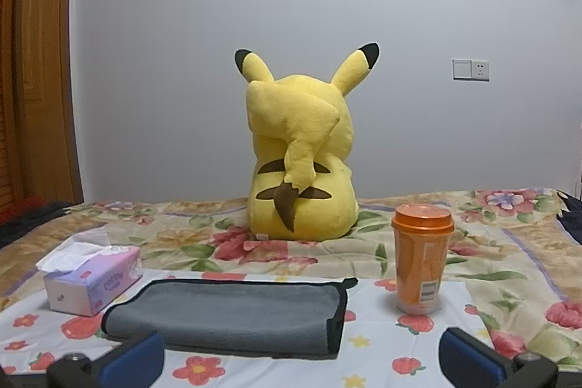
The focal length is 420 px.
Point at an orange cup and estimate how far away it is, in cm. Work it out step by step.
Pixel: (422, 229)
Endpoints: (396, 259), (446, 259)
Span in pixels = 446 − 396 = 50 px
True span ≈ 6.5 cm
Depth = focal length × true span ÷ span in pixels = 420 × 6.5 ÷ 50 = 54.6 cm
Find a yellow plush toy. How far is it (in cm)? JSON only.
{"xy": [300, 122], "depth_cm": 80.0}
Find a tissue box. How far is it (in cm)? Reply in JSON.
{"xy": [83, 290], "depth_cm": 52.5}
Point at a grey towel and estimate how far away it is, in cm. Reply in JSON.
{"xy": [231, 318], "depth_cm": 51.2}
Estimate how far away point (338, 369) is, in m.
0.427
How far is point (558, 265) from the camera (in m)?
0.686
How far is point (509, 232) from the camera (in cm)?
88.5
